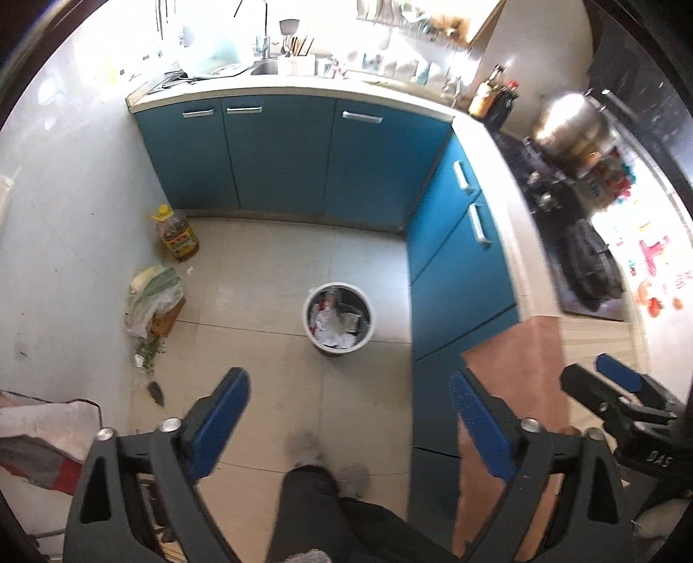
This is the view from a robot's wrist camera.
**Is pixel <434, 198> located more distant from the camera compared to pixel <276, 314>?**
No

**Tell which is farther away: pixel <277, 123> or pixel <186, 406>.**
Pixel <186, 406> is more distant.

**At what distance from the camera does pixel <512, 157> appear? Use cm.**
The depth is 61.9cm.

